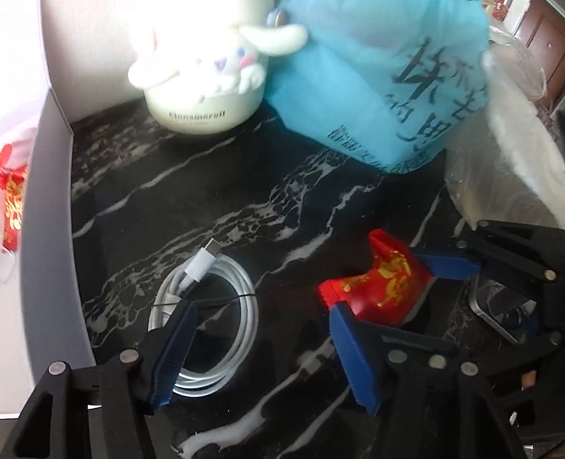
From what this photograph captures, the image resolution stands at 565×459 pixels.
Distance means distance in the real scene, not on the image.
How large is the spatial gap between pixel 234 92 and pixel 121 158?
0.343ft

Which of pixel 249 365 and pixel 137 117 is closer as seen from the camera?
pixel 249 365

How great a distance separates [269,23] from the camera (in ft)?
0.39

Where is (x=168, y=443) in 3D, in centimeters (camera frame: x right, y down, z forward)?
(-5.8, 11.3, 9.4)

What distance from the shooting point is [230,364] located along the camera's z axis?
0.394ft

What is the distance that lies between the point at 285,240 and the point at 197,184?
7.1cm

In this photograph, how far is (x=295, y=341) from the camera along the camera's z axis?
13.4 centimetres

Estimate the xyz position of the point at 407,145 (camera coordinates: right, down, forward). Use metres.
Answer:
(0.085, -0.056, 0.156)

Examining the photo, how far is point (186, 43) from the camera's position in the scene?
10.6 cm

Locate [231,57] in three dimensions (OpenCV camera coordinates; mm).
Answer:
(-25, -91, 115)

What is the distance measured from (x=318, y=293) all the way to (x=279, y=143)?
0.12 m

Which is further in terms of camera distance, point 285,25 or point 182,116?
point 182,116

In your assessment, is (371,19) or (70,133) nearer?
(371,19)

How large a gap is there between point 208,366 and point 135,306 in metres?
0.05

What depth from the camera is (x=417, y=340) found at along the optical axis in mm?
95

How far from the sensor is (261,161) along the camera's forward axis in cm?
18.8

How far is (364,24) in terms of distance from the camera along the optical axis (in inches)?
3.99

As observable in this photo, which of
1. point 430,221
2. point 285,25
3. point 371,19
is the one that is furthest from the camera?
point 430,221

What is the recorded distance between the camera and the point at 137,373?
0.203 feet

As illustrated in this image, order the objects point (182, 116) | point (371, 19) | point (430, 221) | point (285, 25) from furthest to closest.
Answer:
point (430, 221)
point (182, 116)
point (285, 25)
point (371, 19)

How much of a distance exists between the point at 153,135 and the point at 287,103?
11.1 cm

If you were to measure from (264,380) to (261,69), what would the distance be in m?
0.17

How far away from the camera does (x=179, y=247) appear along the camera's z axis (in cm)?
14.7
